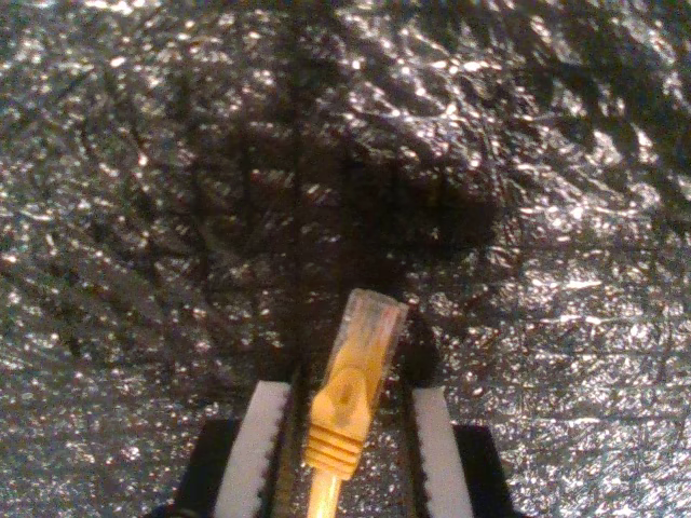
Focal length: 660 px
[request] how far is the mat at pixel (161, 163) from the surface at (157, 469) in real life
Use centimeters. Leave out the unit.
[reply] 7.1
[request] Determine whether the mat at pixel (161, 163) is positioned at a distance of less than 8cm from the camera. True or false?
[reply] false
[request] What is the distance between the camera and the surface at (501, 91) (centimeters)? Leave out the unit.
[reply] 11.9
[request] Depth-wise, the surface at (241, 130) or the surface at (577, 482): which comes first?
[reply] surface at (241, 130)
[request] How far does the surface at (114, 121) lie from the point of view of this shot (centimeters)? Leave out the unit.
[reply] 11.6
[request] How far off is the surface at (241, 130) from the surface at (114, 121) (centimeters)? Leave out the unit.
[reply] 2.2
